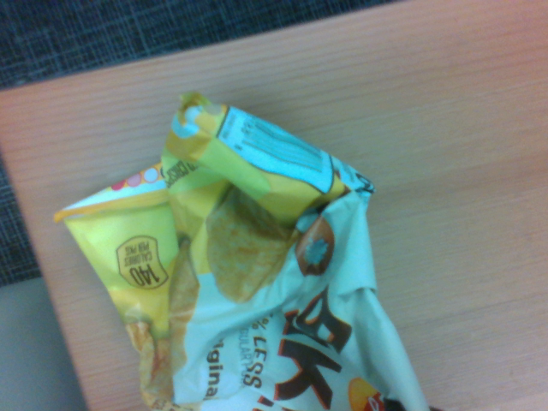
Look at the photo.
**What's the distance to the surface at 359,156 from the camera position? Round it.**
8 inches.

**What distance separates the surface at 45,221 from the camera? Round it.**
7 inches.

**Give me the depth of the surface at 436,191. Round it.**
8 inches.

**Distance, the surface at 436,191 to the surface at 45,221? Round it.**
6 inches.

